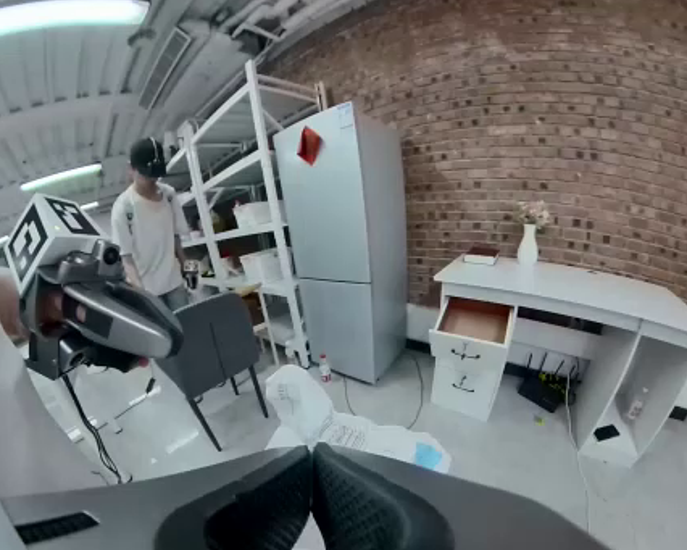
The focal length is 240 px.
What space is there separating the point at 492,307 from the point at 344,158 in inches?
42.83

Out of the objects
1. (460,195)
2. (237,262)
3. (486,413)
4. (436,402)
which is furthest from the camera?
(237,262)

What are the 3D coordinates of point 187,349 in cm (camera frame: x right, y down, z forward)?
(-63.6, 28.7, 84.7)

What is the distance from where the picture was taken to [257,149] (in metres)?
1.523

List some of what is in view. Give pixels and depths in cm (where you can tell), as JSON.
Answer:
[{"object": "grey fridge", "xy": [342, 231], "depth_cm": 139.8}, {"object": "white desk", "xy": [579, 292]}, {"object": "dark chair", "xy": [215, 341], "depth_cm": 95.3}, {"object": "crumpled white plastic bag", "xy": [331, 423]}]

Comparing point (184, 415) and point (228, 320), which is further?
point (184, 415)

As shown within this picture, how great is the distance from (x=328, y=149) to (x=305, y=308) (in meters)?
1.045

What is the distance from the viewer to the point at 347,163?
49.95 inches

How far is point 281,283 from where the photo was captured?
6.111 feet

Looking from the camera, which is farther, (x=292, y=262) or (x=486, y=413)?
(x=292, y=262)

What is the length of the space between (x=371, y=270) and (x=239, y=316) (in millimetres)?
754

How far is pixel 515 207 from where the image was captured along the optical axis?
1435 mm

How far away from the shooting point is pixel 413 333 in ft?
6.537

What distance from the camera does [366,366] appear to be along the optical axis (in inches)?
61.12

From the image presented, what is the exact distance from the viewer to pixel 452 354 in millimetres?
1056

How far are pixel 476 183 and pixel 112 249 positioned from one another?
6.014ft

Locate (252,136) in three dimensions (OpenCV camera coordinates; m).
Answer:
(-0.903, -1.493, 2.381)

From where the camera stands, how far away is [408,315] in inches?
78.11
